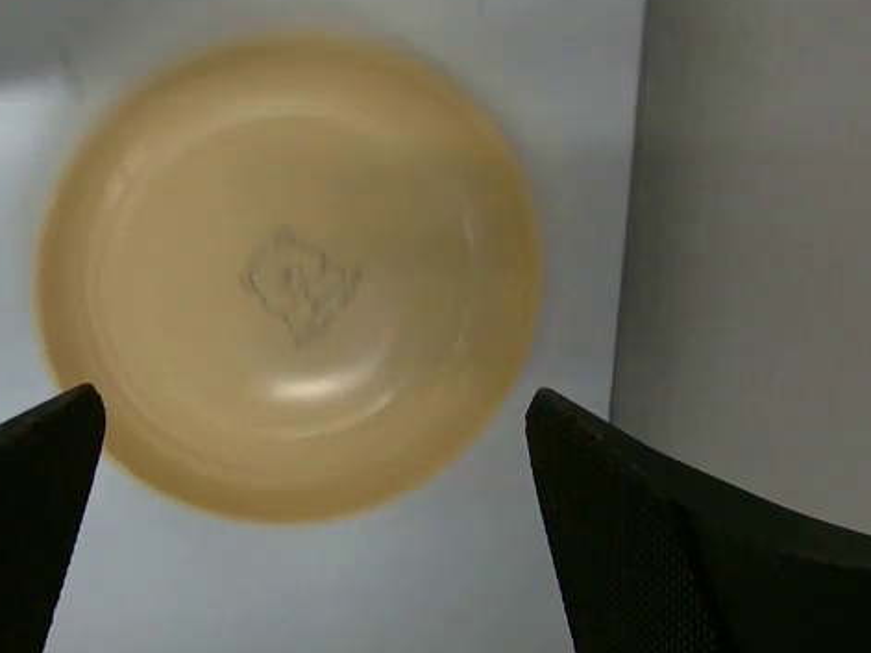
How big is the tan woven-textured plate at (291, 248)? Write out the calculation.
True span ≈ 20.6 cm
Edge pixels: (39, 279), (539, 279)
Span in pixels = 539 - 39 = 500 px
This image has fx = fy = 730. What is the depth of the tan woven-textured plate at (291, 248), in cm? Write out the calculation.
Distance from the camera = focal length · true span / span in pixels = 730 · 20.6 / 500 = 30.1 cm
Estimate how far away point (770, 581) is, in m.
0.064
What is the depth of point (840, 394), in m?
0.266
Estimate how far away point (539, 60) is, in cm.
29.6
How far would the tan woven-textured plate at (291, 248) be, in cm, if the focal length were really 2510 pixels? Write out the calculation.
Distance from the camera = focal length · true span / span in pixels = 2510 · 20.6 / 500 = 103.4 cm
